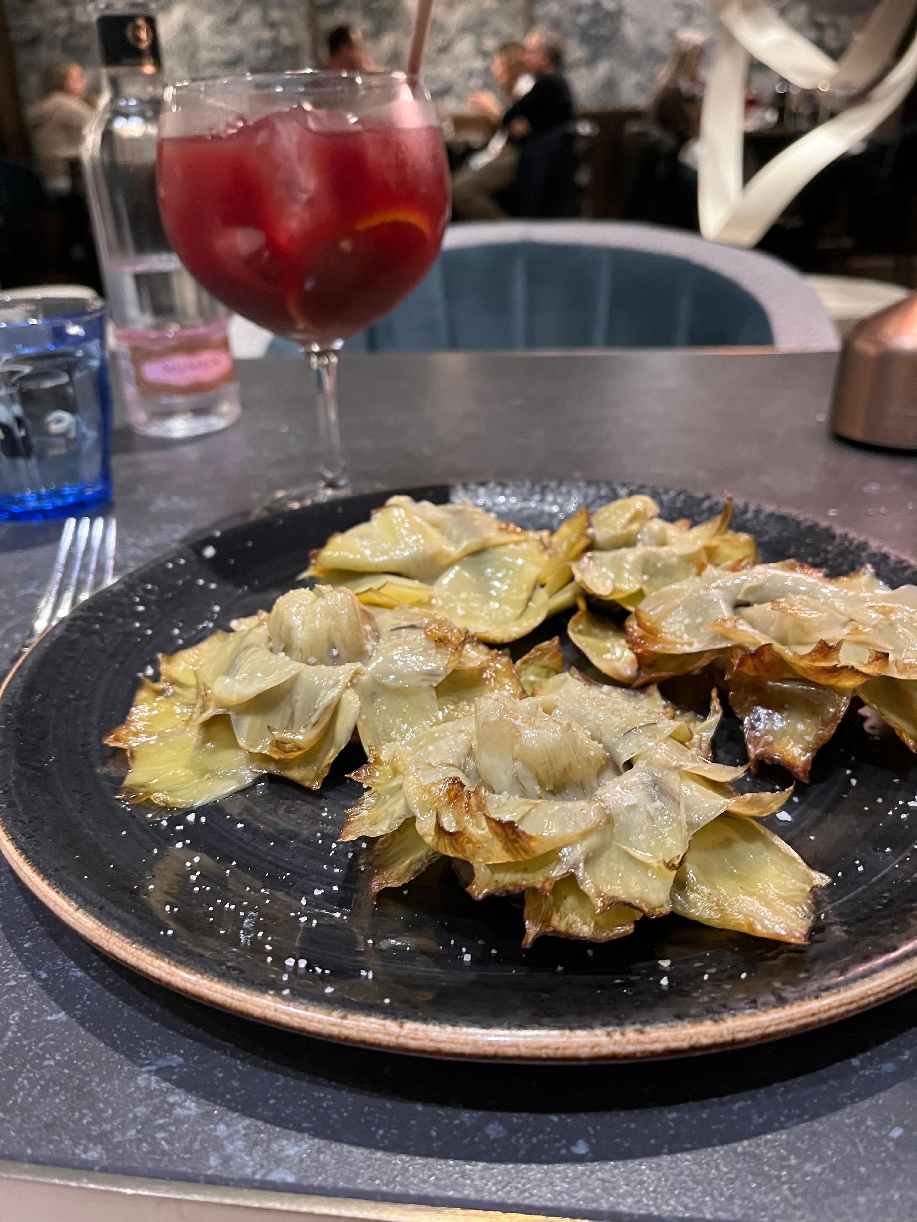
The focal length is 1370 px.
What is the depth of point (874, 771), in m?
0.45
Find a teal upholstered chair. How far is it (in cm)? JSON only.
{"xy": [597, 295], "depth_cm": 113.3}
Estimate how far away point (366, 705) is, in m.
0.46
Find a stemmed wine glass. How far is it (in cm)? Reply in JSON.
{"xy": [307, 209], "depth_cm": 54.8}
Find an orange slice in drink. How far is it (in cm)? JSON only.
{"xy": [395, 220], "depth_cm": 56.2}
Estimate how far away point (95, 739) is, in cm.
46.0
